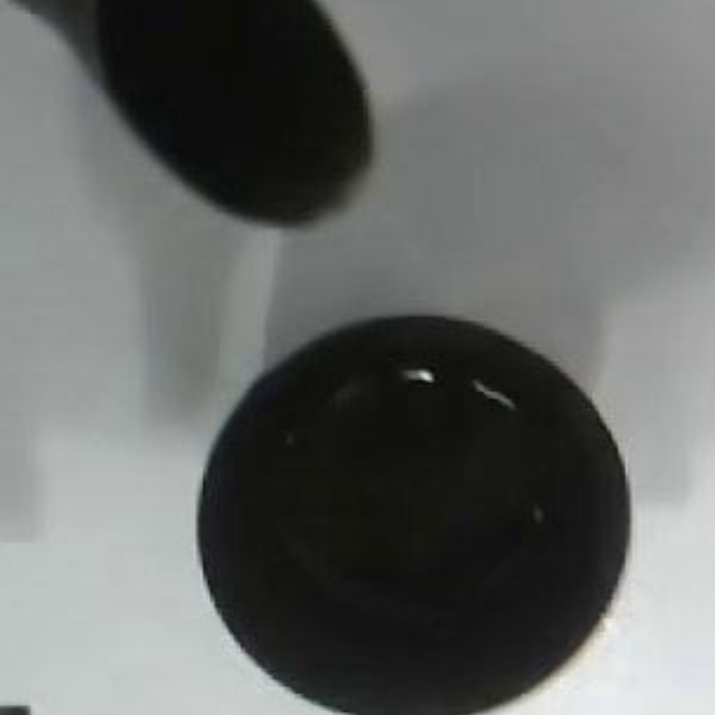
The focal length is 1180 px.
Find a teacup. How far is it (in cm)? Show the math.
Location: (414, 517)
Edges: (199, 520), (628, 520)
Size in the image = 628 − 199 = 429 px
True size ≈ 5.9 cm
Depth = focal length × true size ÷ size in the image = 1180 × 5.9 ÷ 429 = 16.2 cm
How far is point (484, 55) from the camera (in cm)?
15.8
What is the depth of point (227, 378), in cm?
16.6
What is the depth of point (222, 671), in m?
0.177
